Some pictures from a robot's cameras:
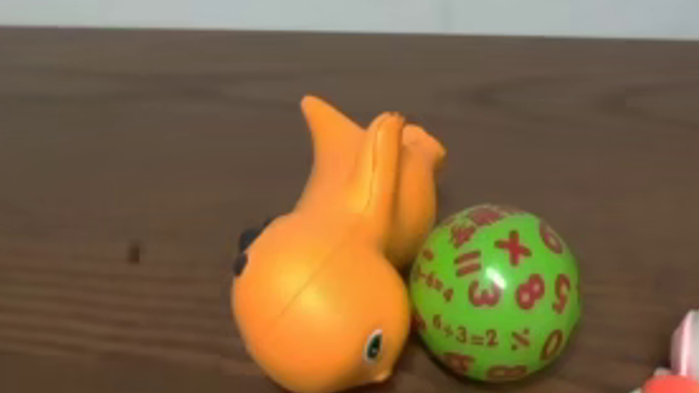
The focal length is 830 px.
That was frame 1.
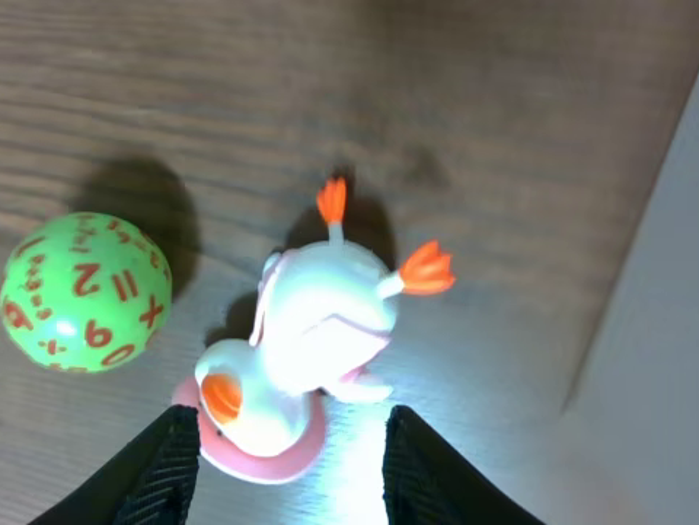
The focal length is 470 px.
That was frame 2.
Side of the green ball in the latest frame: left.
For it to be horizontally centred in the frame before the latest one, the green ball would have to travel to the left.
